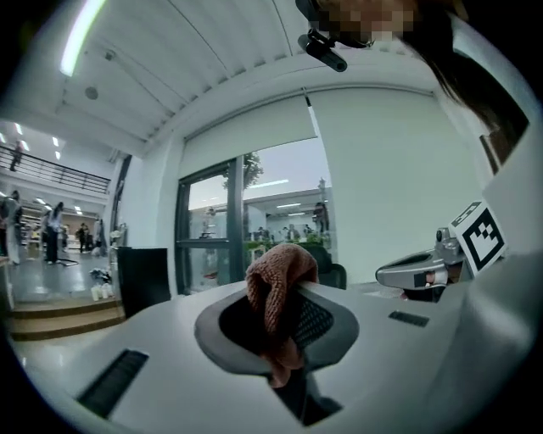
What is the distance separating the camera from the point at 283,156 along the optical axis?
1.203 m

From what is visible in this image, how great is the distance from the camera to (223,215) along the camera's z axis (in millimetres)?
1303

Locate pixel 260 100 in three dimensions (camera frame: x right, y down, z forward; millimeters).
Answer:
(-111, -1346, 1167)

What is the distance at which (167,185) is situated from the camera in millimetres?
1367

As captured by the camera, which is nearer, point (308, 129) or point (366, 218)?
point (366, 218)

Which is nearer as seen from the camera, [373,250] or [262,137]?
[373,250]

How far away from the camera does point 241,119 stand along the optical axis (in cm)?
126.9

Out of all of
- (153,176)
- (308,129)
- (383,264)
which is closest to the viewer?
(383,264)

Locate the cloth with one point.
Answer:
(276,292)

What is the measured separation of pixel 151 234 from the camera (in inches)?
48.06

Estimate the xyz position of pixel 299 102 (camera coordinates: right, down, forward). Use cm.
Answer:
(30.5, -119.6, 105.6)

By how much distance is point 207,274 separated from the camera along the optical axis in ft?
4.473

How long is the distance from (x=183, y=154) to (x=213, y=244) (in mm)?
1395

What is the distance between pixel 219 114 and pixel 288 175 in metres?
1.247

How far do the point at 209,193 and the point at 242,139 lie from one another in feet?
2.343

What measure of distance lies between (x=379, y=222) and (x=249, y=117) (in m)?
1.629

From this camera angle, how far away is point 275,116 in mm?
1122

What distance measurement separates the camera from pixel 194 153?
145.4 centimetres
